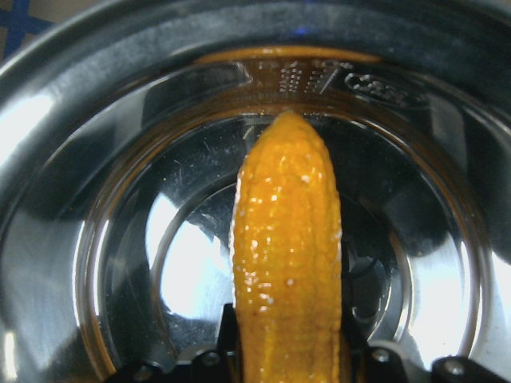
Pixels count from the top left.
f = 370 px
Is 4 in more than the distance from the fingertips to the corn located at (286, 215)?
yes

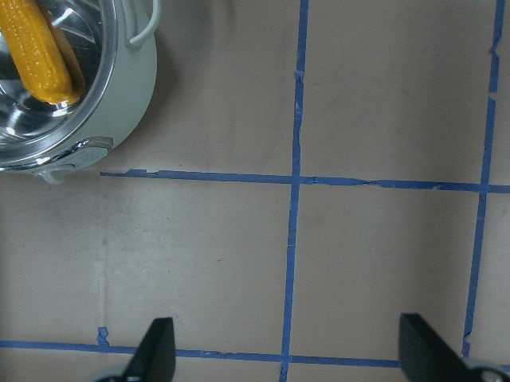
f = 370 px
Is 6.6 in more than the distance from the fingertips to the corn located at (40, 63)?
no

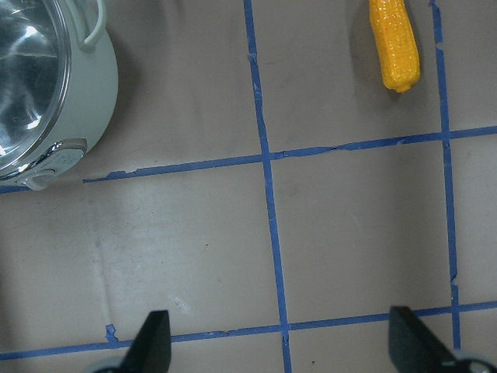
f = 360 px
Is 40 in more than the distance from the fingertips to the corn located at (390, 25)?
yes

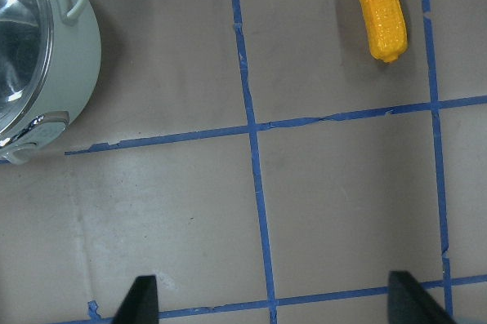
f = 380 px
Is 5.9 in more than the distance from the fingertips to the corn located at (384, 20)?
no

